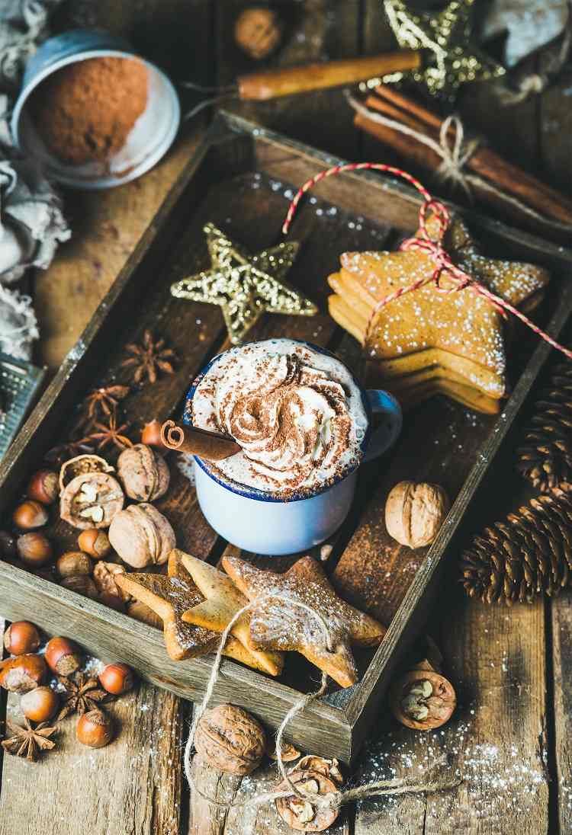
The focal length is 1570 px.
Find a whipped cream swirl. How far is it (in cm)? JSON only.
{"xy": [283, 416], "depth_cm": 69.2}
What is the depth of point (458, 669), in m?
0.770
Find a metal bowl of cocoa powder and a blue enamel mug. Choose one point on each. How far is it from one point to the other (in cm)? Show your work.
Metal bowl of cocoa powder: pixel (94, 111), depth ≈ 85.8 cm
Blue enamel mug: pixel (292, 513), depth ≈ 72.7 cm
Difference across the image ≈ 23.8 cm
Depth difference = 85.8 - 72.7 = 13.1 cm
Distance = √(difference across the image² + depth difference²) = √(23.8² + 13.1²) = 27.2 cm
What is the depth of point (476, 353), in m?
0.761
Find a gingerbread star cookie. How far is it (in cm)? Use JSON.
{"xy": [432, 309], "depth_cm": 76.8}
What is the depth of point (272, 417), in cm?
68.8
